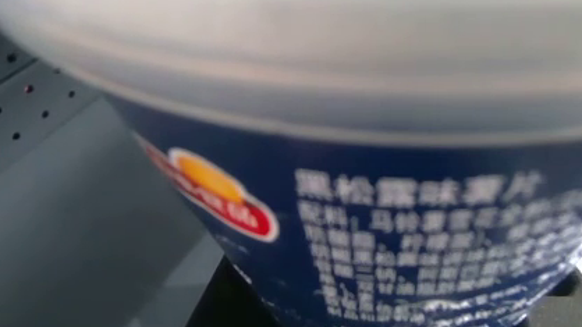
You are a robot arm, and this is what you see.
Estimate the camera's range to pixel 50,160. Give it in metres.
Roughly 0.340 m from the viewpoint.
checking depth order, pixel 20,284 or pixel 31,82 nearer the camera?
Going with pixel 20,284.
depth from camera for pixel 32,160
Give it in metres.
That's 0.340 m.
